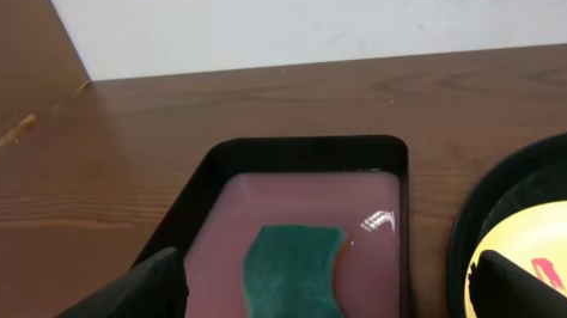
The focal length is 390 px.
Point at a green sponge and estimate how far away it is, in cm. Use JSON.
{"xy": [296, 315], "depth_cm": 23.0}
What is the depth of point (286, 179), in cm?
37.9
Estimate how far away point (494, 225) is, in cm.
29.9
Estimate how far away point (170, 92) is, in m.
0.599
